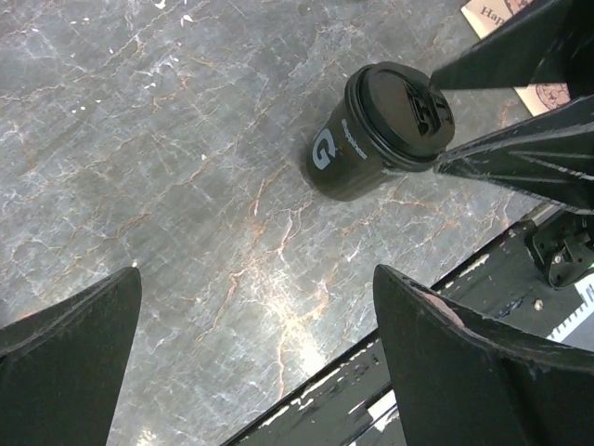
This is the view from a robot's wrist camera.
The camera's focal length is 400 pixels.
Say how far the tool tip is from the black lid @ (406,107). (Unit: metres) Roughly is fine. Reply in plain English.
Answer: The black lid @ (406,107) lies roughly 0.19 metres from the fingertips.
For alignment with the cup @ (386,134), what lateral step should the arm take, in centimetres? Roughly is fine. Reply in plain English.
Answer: The side offset from the fingertips to the cup @ (386,134) works out to 9 centimetres right.
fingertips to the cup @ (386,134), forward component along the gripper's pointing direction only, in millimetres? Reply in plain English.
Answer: Along where the gripper points, the separation between its tips and the cup @ (386,134) is 136 millimetres.
